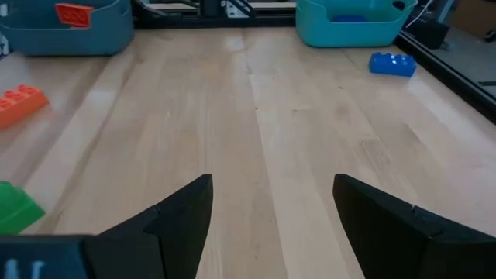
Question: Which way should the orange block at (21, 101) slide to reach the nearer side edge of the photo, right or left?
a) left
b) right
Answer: a

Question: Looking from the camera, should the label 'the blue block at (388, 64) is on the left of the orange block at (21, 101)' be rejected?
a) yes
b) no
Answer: a

